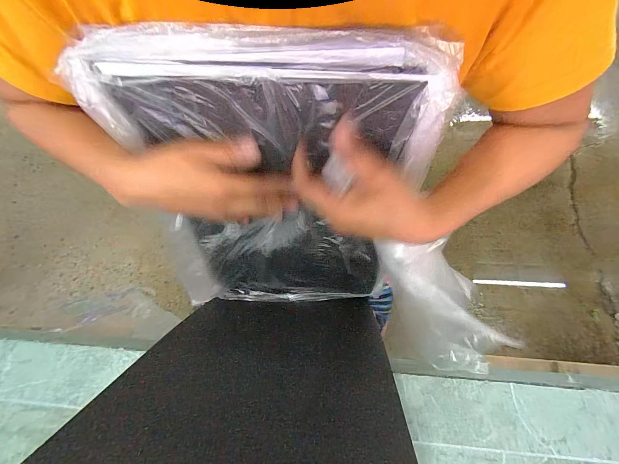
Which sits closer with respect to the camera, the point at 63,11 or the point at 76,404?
the point at 63,11

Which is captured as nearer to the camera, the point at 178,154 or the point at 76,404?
the point at 178,154

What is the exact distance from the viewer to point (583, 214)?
128.3 centimetres

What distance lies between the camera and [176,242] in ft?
4.09

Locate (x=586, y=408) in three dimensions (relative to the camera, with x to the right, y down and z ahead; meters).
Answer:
(0.291, 0.186, 0.286)

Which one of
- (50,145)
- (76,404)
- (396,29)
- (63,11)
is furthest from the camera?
(76,404)

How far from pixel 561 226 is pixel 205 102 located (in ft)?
5.57

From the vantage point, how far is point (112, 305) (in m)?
0.76

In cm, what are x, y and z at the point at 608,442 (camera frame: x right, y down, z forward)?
(30.3, 21.4, 27.7)

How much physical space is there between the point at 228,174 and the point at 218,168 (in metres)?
0.01

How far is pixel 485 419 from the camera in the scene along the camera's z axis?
287 millimetres

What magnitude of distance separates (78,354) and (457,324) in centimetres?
44.3

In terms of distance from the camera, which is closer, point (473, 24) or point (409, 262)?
point (473, 24)

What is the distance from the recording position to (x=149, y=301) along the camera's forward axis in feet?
2.62

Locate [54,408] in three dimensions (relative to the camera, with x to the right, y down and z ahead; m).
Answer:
(-0.286, 0.197, 0.305)

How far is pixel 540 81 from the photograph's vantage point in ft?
0.71

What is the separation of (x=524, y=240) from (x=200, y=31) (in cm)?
168.2

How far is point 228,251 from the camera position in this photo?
0.35 meters

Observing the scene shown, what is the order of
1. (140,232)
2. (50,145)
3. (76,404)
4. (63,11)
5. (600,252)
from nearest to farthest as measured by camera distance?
1. (63,11)
2. (50,145)
3. (76,404)
4. (140,232)
5. (600,252)

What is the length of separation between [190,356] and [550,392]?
0.40 metres

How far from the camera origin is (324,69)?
0.615 feet

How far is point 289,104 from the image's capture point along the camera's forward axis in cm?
21.1

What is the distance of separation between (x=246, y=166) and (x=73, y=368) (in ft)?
1.03
